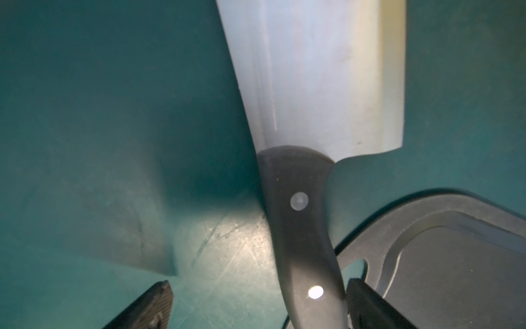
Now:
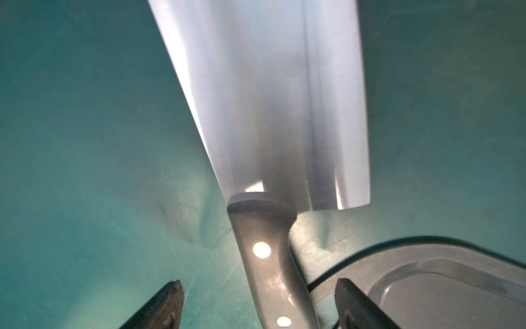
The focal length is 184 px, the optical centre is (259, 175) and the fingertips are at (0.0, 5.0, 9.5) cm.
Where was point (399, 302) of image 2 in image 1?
[412, 264]
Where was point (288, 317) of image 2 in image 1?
[321, 286]
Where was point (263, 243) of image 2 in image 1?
[301, 192]
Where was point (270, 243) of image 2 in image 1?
[309, 191]
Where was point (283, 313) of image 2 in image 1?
[315, 281]
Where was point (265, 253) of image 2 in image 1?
[302, 205]
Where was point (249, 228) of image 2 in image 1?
[287, 174]
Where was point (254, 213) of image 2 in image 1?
[294, 155]
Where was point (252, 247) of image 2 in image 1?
[289, 198]
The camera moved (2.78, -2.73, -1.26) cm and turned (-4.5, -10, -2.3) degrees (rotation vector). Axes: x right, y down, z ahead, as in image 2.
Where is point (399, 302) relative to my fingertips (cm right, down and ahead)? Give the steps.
In image 1: (412, 264)
Lens distortion: small
With the camera's turn undone = (412, 264) rotated by (4.5, 10, 2.3) degrees = (464, 268)
Disparity in x = 464 - 399 = 65 px
Pixels from centre = 464 - 259 = 205 px
Depth = (focal length × move right - pixels from centre × move ahead) / disparity = (184 × 2.78 - 205 × (-1.26)) / 65 = (511.52 - (-258.3)) / 65 = 769.82 / 65 = 11.8 cm
Right of the camera ≈ 9.0 cm
Down from the camera ≈ 7.6 cm
Offset = (right, down, depth) - fingertips = (9.0, 7.6, 11.8) - (0.0, 5.0, 9.5) = (9.0, 2.6, 2.3) cm
Would closing now pinch that exact spot? no
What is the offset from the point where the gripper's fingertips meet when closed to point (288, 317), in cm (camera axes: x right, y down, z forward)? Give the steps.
In image 1: (321, 286)
Lens distortion: small
With the camera's turn undone = (321, 286) rotated by (4.5, 10, 2.3) degrees = (351, 278)
Disparity in x = 351 - 288 = 63 px
Pixels from centre = 351 - 259 = 92 px
Depth = (focal length × move right - pixels from centre × move ahead) / disparity = (184 × 2.78 - 92 × (-1.26)) / 63 = (511.52 - (-115.92)) / 63 = 627.44 / 63 = 10.0 cm
Right of the camera ≈ 1.6 cm
Down from the camera ≈ 7.2 cm
Offset = (right, down, depth) - fingertips = (1.6, 7.2, 10.0) - (0.0, 5.0, 9.5) = (1.6, 2.2, 0.5) cm
Would closing now pinch that exact spot? no
